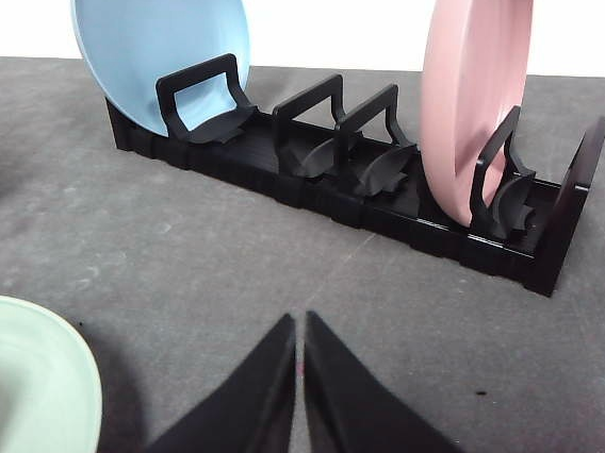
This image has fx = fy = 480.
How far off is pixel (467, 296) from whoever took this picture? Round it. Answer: Around 12 in
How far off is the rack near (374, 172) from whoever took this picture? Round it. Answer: Around 15 in
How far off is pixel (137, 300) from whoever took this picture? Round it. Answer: Around 12 in
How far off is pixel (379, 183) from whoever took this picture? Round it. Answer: Around 15 in
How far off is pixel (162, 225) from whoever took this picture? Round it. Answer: Around 15 in
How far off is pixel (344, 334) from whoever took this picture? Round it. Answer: Around 11 in
